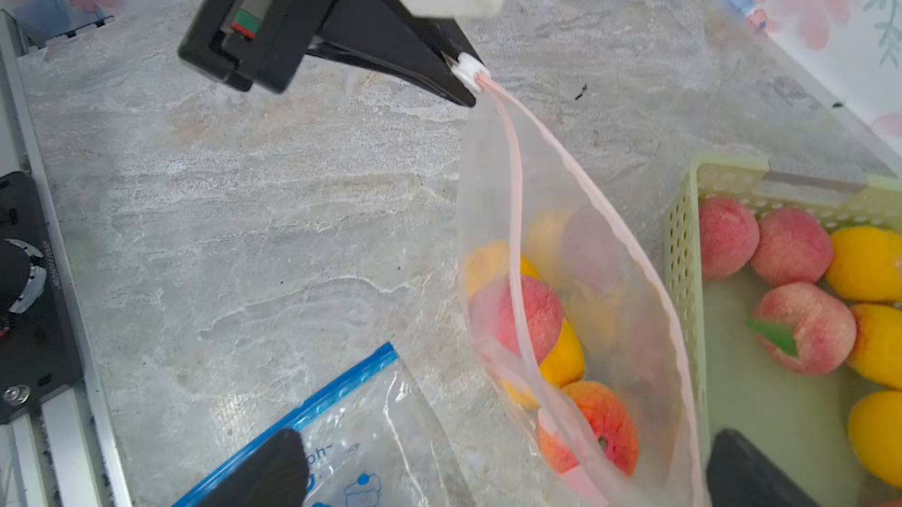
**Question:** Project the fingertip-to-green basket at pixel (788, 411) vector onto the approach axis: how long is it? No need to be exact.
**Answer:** about 195mm

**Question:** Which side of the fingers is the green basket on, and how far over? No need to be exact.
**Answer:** right: 223mm

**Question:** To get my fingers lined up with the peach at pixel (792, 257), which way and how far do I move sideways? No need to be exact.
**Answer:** right: 228mm

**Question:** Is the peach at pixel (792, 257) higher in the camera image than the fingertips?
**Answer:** yes

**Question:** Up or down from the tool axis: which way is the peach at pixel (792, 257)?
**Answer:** down

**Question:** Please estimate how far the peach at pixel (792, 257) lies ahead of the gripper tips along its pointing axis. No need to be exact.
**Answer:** about 249mm

